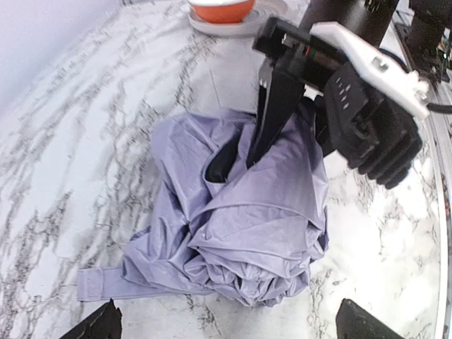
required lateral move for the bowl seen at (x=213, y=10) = Left.
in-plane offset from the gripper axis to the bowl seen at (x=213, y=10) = Left 2 cm, up 20 cm.
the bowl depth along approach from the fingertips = 36 cm.
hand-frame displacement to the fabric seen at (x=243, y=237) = Right 1 cm, up 1 cm, forward 4 cm.
